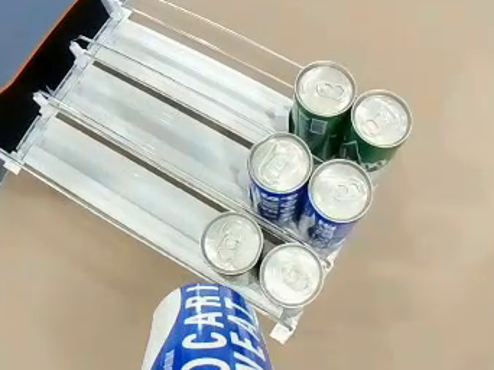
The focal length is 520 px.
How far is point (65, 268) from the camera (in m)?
0.561
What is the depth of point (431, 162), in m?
0.535
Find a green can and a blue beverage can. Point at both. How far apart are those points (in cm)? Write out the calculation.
Green can: at (324, 84), depth ≈ 41.2 cm
Blue beverage can: at (279, 159), depth ≈ 40.8 cm
Difference across the image ≈ 7.8 cm
Depth difference = 41.2 - 40.8 = 0.4 cm
Distance = sqrt(difference across the image^2 + depth difference^2) = sqrt(7.8^2 + 0.4^2) = 7.8 cm
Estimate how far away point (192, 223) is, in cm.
54.7
